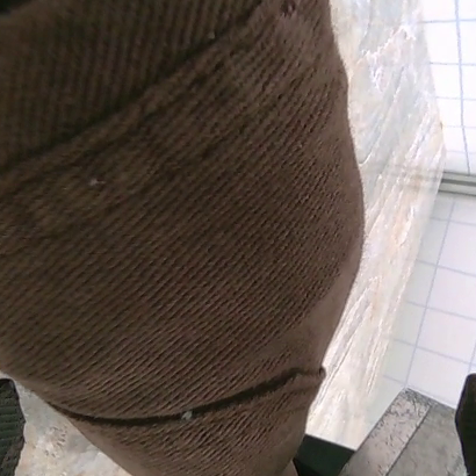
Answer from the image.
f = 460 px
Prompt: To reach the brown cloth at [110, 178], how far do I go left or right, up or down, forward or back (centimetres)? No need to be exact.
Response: left: 2, then up: 5, then back: 1

